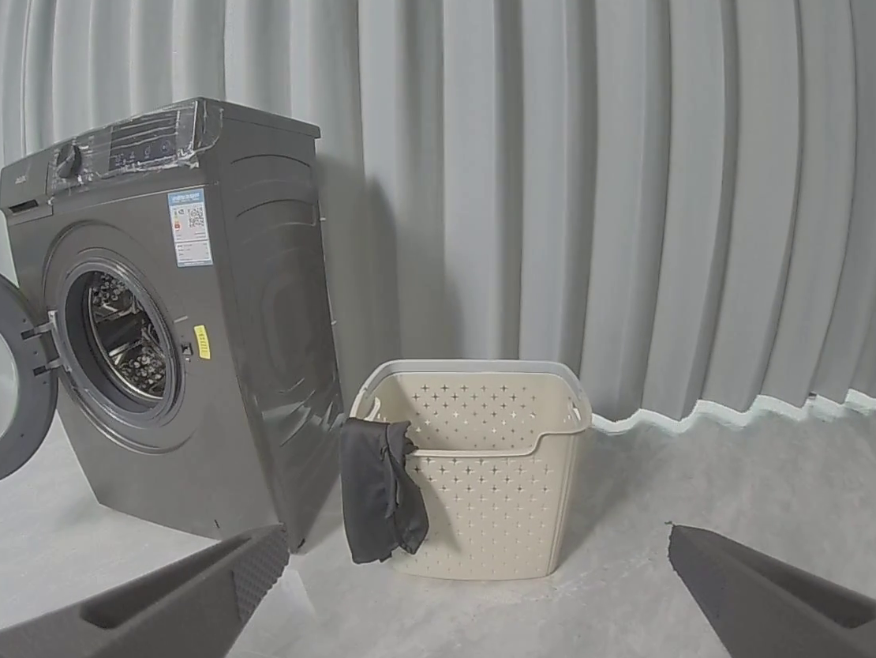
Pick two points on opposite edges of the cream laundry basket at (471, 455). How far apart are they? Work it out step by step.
Physical size ≈ 42.6 cm
Opposite edges: (471, 360), (471, 579)
Size in pixels = 579 − 360 = 219 px
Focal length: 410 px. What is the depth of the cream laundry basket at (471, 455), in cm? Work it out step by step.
Depth = focal length × physical size / size in pixels = 410 × 42.6 / 219 = 79.8 cm
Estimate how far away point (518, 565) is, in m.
0.681
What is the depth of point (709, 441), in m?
1.096
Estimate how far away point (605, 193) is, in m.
1.019
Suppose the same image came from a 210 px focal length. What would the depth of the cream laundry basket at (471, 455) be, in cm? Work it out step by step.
Depth = focal length × physical size / size in pixels = 210 × 42.6 / 219 = 40.8 cm
